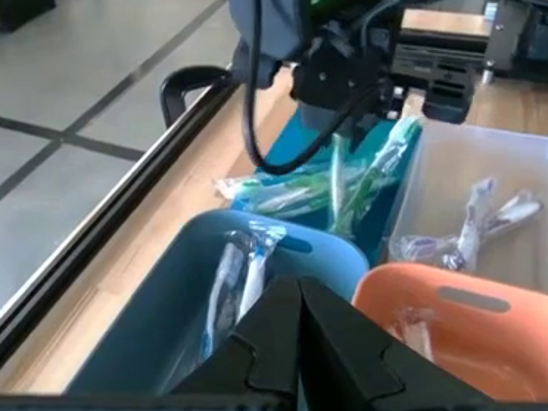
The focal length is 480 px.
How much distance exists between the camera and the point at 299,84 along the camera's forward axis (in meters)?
0.328

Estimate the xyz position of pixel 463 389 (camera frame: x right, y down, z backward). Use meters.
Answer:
(0.024, 0.023, -0.061)

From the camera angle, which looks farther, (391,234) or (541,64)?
(541,64)

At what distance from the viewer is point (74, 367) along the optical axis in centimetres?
36.9

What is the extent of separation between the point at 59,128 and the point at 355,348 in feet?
7.861

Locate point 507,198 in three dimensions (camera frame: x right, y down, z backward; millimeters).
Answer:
(218, -6, -455)

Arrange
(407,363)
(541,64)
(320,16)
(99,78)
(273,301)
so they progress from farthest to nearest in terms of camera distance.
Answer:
(99,78), (541,64), (320,16), (273,301), (407,363)

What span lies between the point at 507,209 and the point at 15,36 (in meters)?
3.431

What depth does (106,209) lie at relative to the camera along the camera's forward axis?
1.558 feet

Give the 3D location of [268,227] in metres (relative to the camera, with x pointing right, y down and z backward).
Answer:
(-0.004, 0.017, -0.369)

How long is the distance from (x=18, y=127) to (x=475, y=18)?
2.138 meters

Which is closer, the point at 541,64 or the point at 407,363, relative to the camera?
the point at 407,363

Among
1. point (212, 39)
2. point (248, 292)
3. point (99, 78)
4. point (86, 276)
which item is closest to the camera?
point (248, 292)

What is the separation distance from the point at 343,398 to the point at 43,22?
3.700m

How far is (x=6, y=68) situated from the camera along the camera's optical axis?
8.960ft

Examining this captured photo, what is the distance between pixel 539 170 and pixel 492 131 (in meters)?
0.055

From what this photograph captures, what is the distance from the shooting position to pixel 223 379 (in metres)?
0.061

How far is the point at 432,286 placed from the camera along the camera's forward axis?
0.327 m

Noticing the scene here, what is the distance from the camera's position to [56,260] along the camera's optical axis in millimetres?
429

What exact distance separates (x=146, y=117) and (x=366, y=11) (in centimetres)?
205.8

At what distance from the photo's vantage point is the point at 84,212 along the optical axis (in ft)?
5.746

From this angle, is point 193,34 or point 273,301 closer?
point 273,301

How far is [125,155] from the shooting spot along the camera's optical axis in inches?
78.91
